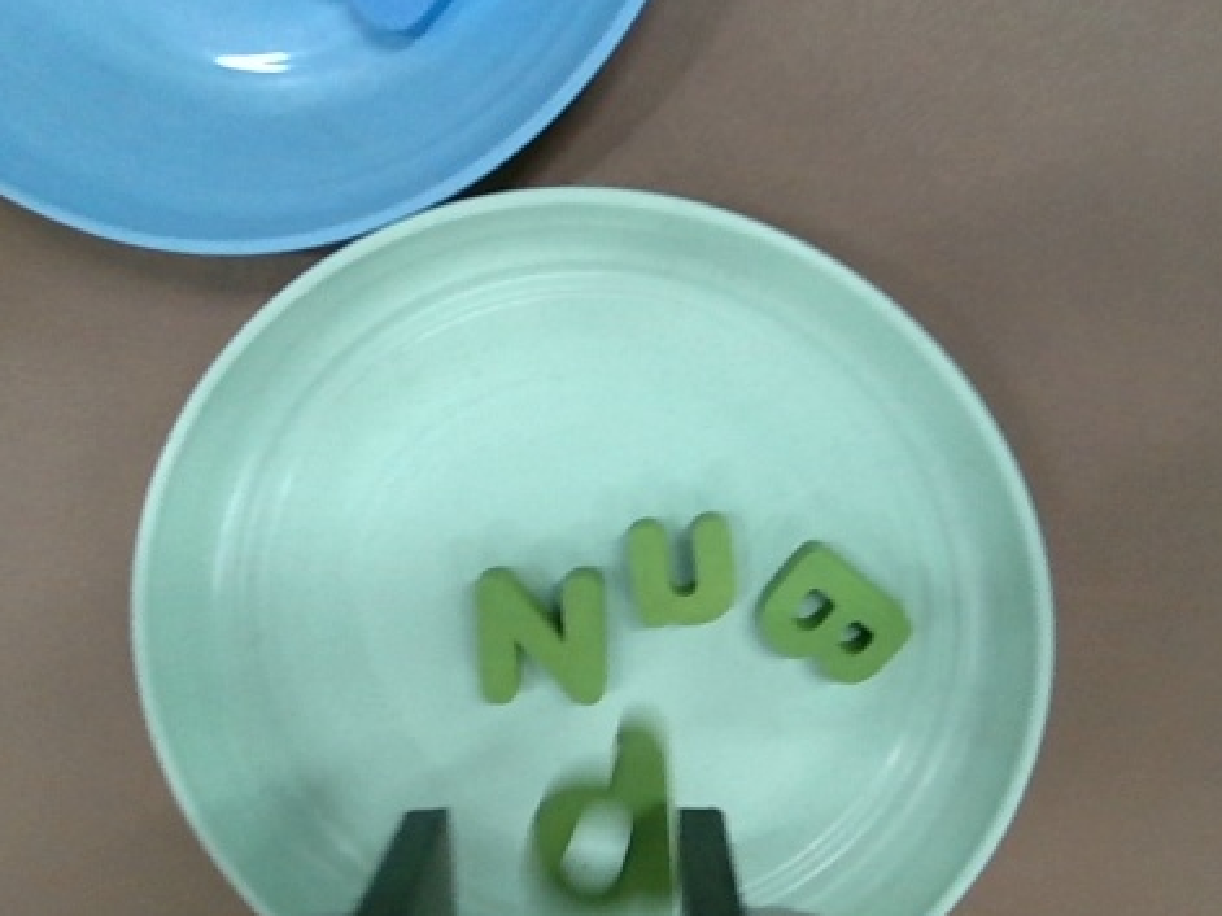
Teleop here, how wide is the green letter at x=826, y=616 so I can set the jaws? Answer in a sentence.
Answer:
In reality, the green letter at x=826, y=616 is 3.1 cm wide.
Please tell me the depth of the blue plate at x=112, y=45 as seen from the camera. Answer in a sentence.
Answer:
The distance between the lens and the blue plate at x=112, y=45 is 21.5 cm.
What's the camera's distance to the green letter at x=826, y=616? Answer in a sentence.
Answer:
The green letter at x=826, y=616 is at a depth of 22.6 cm.
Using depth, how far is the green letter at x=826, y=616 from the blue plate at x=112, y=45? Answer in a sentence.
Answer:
distance from the green letter at x=826, y=616 to the blue plate at x=112, y=45 is roughly 20.0 cm
